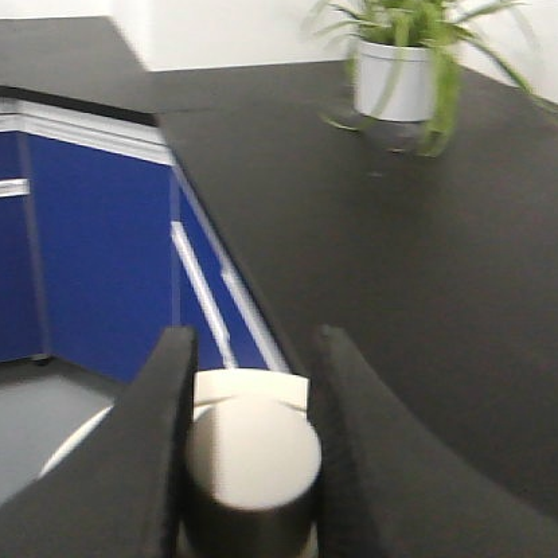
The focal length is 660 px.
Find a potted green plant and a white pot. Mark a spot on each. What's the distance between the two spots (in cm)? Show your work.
Potted green plant: at (409, 7), depth ≈ 102.9 cm
White pot: at (394, 86), depth ≈ 108.7 cm
Gap in the image plane ≈ 11.2 cm
Depth gap = 108.7 - 102.9 = 5.8 cm
Distance = √(gap in the image plane² + depth gap²) = √(11.2² + 5.8²) = 12.6 cm
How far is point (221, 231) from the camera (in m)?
0.77
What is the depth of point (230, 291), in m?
0.80
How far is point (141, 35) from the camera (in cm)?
144.4
